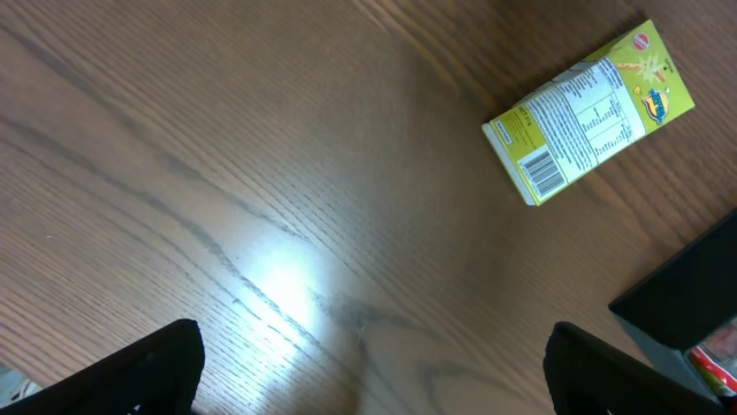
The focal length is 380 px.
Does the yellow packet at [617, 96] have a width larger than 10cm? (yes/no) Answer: no
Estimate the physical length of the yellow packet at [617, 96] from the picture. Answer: 15cm
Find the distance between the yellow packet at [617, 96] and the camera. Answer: 29cm
